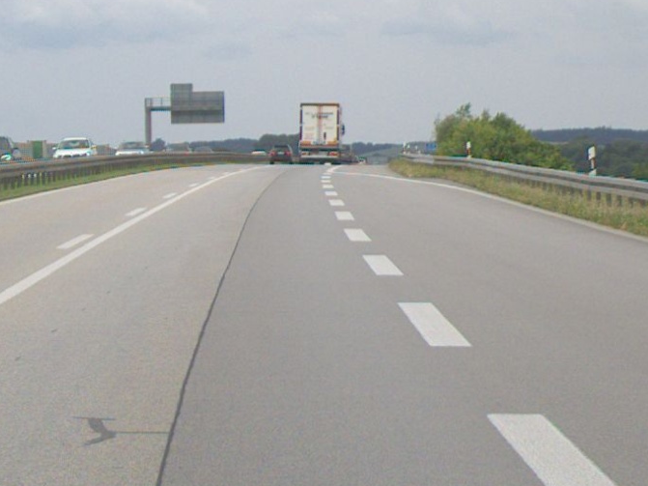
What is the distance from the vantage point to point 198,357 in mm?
21292

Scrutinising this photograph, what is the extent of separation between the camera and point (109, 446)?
15660 mm

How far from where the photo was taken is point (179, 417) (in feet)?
56.0

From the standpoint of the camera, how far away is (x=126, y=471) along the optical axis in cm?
1441

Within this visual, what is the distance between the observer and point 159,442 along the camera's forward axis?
51.5ft

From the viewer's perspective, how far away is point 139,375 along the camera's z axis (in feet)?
65.8

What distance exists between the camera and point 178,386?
19362 mm

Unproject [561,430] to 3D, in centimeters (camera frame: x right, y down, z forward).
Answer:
(118, 93, 1656)

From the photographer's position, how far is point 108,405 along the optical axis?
17.7 meters

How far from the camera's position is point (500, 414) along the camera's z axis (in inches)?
693
